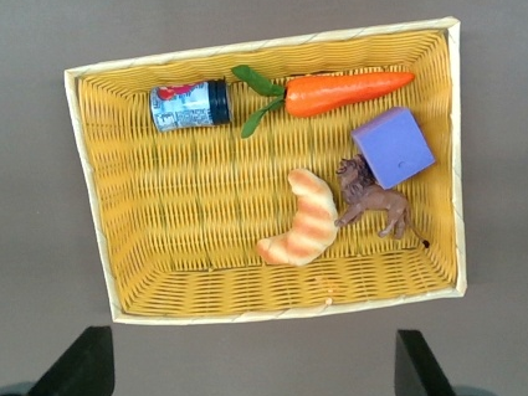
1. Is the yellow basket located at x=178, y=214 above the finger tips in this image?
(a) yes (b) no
a
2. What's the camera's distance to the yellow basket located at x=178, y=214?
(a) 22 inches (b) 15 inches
a
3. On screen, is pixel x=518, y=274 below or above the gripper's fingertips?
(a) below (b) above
b
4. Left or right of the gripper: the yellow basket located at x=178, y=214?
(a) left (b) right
a
